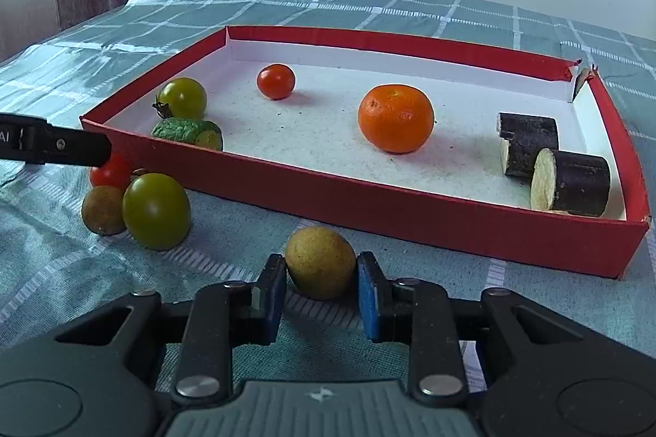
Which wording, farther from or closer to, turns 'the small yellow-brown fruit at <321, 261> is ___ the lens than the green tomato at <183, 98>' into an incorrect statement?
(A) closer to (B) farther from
(B) farther from
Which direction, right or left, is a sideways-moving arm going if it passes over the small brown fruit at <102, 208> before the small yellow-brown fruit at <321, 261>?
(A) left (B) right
(B) right
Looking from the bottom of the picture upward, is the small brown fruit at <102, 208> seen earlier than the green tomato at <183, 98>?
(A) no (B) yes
(B) yes
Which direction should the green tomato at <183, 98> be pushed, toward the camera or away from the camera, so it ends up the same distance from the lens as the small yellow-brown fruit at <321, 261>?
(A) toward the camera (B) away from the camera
(A) toward the camera
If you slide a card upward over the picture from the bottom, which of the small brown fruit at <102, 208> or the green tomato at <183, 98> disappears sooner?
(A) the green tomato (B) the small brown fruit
(B) the small brown fruit
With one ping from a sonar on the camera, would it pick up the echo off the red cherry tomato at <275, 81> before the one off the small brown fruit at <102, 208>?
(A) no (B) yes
(A) no
